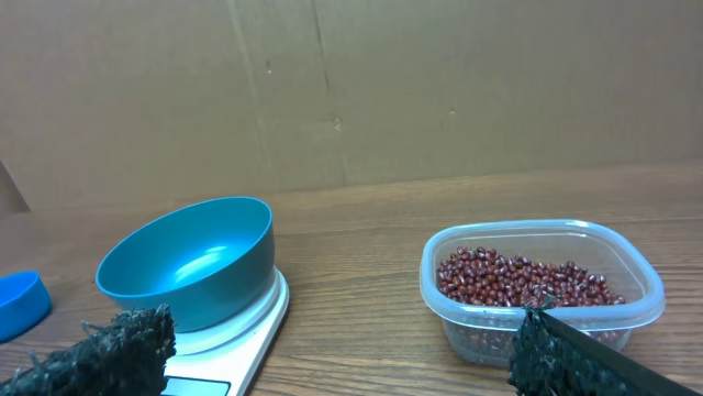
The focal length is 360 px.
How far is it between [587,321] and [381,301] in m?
0.189

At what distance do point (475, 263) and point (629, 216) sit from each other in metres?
0.257

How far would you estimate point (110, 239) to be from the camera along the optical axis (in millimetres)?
635

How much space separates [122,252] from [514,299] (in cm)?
37.2

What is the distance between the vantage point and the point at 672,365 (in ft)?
0.840

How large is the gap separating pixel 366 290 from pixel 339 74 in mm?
358

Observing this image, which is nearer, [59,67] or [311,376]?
[311,376]

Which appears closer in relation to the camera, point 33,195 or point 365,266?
point 365,266

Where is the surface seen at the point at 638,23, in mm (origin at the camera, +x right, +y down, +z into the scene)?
(386, -230, 470)

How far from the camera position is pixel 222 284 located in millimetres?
295

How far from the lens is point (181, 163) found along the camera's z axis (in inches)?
28.25

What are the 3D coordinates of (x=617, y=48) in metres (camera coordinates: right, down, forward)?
(0.371, -0.203, 0.487)

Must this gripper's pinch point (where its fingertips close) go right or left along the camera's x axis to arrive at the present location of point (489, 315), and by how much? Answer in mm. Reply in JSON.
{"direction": "right", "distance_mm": 95}

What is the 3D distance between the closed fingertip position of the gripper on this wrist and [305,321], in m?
0.286

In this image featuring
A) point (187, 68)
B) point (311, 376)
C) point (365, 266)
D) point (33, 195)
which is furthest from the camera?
point (33, 195)

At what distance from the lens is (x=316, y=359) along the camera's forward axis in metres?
0.318

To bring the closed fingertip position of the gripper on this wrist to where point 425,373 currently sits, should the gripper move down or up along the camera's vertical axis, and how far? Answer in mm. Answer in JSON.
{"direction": "down", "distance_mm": 108}

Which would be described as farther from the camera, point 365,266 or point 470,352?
point 365,266

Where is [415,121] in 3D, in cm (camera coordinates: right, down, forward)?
(11.0, -12.3, 58.6)

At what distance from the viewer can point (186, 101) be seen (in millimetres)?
657

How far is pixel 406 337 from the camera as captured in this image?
322 mm

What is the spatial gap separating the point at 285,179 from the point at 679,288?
0.568 metres

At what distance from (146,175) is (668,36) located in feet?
2.991

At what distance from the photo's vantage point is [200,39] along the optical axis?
1.973 ft

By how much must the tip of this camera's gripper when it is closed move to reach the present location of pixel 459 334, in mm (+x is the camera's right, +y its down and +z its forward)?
(84, 69, 172)

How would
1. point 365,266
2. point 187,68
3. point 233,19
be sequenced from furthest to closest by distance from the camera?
1. point 187,68
2. point 233,19
3. point 365,266

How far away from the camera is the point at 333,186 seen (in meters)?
0.668
